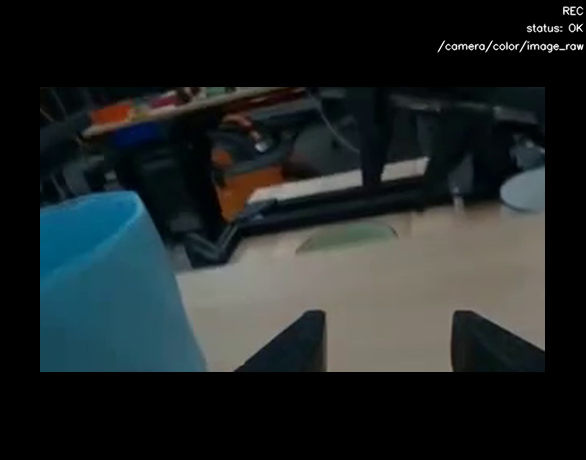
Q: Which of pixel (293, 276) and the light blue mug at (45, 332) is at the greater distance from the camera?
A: Pixel (293, 276)
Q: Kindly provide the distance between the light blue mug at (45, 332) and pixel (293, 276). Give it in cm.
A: 16.8 cm
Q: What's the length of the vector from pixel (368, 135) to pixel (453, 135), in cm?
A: 6.4 cm
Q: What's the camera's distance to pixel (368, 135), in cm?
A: 38.9 cm
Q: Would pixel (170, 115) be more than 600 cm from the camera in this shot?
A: No
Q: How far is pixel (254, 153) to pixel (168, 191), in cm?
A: 66.8 cm
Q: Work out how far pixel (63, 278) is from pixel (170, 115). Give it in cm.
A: 288.3 cm
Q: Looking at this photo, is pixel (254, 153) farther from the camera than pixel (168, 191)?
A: No
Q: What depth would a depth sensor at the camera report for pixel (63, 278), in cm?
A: 16.3 cm
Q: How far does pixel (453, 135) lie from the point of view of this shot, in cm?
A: 35.9 cm
